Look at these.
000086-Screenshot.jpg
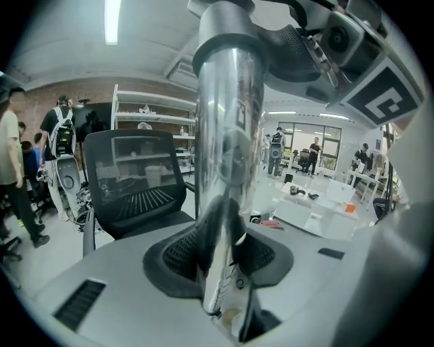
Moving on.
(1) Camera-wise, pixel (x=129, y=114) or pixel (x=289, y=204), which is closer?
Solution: Pixel (x=289, y=204).
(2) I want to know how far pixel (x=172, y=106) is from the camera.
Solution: 2.44 metres.
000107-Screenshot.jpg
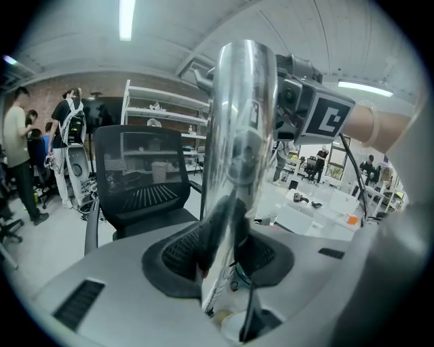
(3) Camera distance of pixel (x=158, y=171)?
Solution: 0.54 metres.
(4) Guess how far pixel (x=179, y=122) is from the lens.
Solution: 2.73 metres.
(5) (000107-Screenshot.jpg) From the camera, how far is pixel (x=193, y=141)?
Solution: 3.15 metres.
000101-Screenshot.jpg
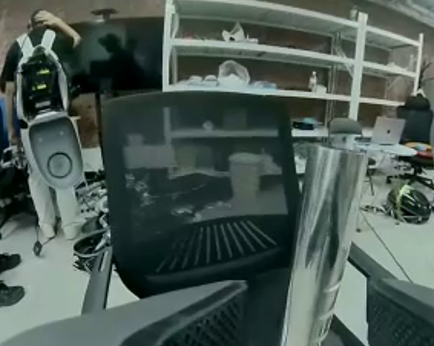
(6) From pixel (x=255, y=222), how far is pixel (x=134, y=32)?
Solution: 2.44 metres.
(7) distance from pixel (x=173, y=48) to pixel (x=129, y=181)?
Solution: 2.33 metres.
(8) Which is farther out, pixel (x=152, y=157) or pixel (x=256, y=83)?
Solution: Pixel (x=256, y=83).
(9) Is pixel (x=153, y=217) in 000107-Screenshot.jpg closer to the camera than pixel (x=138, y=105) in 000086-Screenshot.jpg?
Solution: Yep.
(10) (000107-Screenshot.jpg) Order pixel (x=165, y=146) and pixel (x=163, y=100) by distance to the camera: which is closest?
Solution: Pixel (x=165, y=146).
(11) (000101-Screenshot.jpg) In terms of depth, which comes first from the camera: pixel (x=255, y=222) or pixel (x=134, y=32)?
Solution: Pixel (x=255, y=222).
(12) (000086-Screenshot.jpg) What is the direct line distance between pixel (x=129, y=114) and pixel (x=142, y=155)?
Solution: 1.88 metres.
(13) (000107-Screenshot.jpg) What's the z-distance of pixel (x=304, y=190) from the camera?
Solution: 2.95 metres.
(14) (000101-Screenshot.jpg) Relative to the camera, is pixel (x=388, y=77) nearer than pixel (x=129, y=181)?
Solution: Nope.
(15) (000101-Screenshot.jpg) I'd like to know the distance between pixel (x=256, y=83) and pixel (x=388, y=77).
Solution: 2.39 metres.
